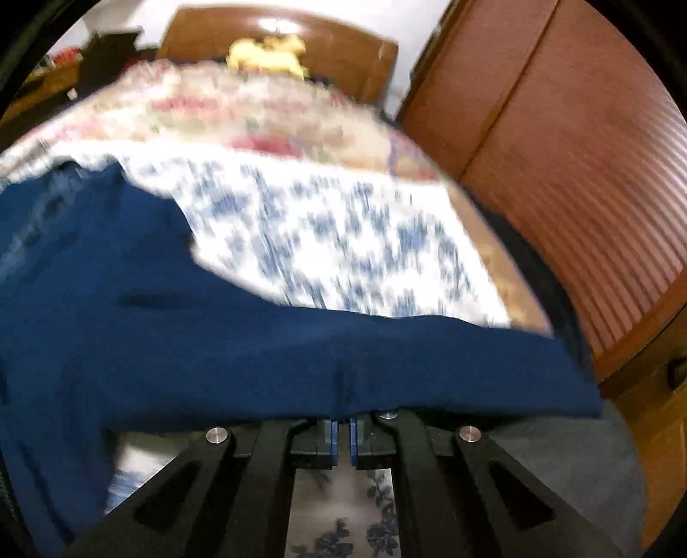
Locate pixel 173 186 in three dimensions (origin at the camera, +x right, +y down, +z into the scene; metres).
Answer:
(-0.135, -0.085, 0.169)

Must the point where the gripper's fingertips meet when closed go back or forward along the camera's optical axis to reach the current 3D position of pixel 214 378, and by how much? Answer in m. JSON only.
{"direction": "back", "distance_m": 0.039}

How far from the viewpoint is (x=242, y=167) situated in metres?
0.213

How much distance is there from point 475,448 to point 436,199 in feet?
0.900

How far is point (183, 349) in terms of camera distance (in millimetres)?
99

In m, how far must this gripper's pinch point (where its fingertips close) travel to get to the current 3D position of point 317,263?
0.073

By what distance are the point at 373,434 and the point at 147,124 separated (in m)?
0.402

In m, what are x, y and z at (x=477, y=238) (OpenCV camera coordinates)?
(0.143, -0.058, 0.255)

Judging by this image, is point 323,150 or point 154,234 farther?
point 323,150

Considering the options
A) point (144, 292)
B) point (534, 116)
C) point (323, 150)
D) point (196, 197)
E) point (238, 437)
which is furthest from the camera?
point (534, 116)

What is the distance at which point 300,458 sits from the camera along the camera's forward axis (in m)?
0.066

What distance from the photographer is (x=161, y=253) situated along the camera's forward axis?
0.418 ft

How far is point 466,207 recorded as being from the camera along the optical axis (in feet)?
0.949

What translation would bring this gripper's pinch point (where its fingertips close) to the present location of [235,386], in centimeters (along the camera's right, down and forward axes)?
(-4.0, -0.3, -4.2)

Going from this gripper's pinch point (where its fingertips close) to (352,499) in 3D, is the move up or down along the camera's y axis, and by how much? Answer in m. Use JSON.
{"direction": "down", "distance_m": 0.054}

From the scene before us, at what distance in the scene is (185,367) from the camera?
9.4cm

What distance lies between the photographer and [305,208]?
0.203 metres

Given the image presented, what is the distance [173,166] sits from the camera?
7.28 inches

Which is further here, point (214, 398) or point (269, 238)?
point (269, 238)

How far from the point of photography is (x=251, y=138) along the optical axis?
0.841 ft

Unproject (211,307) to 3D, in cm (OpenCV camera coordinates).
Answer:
(-6.2, 0.7, 11.6)

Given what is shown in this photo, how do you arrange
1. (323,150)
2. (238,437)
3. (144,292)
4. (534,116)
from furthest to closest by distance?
(534,116) > (323,150) > (144,292) > (238,437)

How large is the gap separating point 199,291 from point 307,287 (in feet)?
0.206

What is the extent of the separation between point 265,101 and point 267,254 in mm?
384

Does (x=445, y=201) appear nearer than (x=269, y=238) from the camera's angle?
No

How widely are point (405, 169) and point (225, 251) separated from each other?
25.4cm

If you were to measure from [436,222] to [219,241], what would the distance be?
7.89 inches
